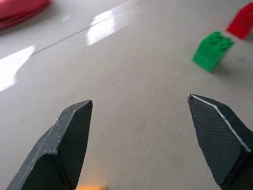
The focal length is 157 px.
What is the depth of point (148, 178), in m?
0.14
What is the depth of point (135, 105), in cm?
18.7
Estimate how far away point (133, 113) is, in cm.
18.1
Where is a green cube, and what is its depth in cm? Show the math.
Location: (211, 49)
Opposite edges: (200, 41), (221, 57)
Size in pixels = sqrt((221 - 200)**2 + (57 - 41)**2) = 26 px
Actual size ~ 3.3 cm
Depth = focal length * actual size / size in pixels = 157 * 3.3 / 26 = 19.9 cm
